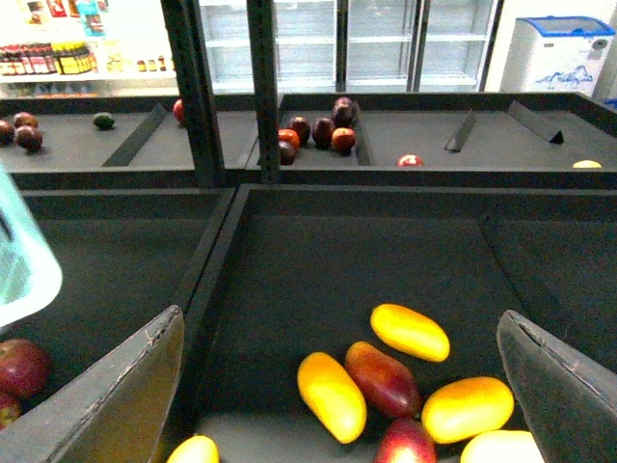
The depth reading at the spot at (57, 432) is 6.0 cm.
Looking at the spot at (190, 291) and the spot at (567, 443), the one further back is the spot at (190, 291).
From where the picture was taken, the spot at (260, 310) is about 67.0 cm away.
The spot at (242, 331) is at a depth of 63.3 cm.
